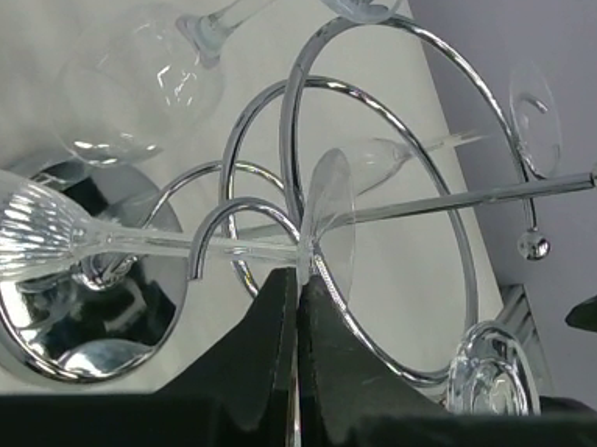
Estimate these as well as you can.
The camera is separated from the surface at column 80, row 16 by 404 millimeters.
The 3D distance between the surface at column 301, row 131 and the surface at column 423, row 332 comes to 268 millimeters.
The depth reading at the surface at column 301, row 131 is 567 millimeters.
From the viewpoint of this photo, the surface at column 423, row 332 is 674 millimeters away.
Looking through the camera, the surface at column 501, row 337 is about 258 millimeters away.
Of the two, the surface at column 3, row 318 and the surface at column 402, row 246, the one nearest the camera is the surface at column 3, row 318.
